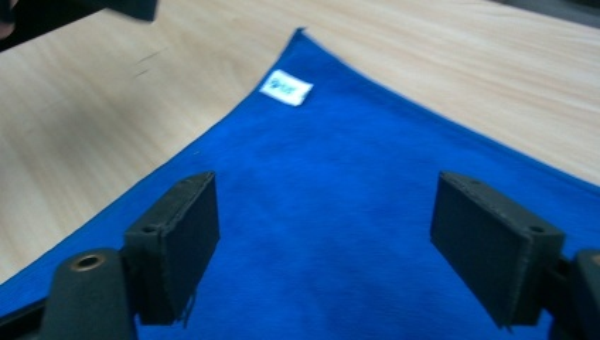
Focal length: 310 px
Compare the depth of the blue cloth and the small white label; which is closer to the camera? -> the blue cloth
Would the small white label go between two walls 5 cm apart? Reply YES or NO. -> YES
